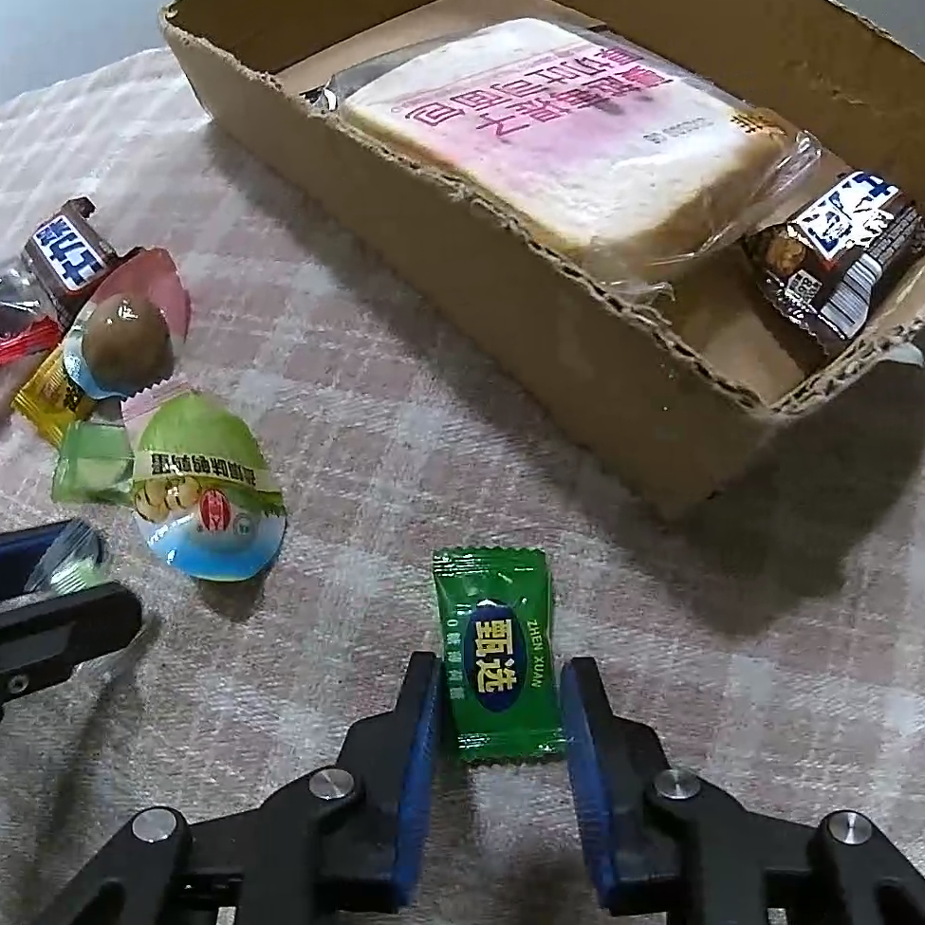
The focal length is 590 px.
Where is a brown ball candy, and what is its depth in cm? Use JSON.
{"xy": [124, 346], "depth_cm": 13.6}
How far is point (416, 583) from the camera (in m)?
0.132
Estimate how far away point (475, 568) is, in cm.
12.3
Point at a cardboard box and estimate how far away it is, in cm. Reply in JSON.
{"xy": [678, 394], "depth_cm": 8.2}
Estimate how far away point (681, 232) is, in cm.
11.2
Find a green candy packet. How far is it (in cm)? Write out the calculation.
Location: (493, 595)
Endpoints: (489, 549), (510, 760)
Size in pixels = √((510 − 489)² + (760 − 549)²) = 212 px
Physical size ≈ 4.5 cm
Depth = focal length × physical size / size in pixels = 590 × 4.5 / 212 = 12.5 cm
